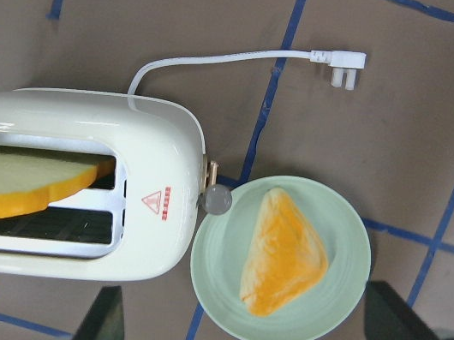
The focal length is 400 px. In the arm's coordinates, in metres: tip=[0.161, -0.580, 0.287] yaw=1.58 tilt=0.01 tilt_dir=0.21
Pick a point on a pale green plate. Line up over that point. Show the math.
Pale green plate: pixel (313, 314)
Going straight down, the gripper lands at: (227, 203)
Offset right in the image: about 0.103 m
Offset up in the image: about -0.167 m
Image right, in the arm's axes = (cos(yaw), sin(yaw)) = (cos(1.58), sin(1.58)) = (-0.009, 1.000)
Image up, in the arm's axes = (-sin(yaw), cos(yaw)) = (-1.000, -0.009)
Move = offset right * image right + offset up * image up = 0.103 * (-0.009, 1.000) + (-0.167) * (-1.000, -0.009) = (0.166, 0.105) m
Goal = tip + move = (0.161, -0.580) + (0.166, 0.105) = (0.327, -0.475) m
Distance to move = sqrt(0.166^2 + 0.105^2) = 0.196 m
Already lined up (within 0.02 m)? 0.196 >= 0.02, so no
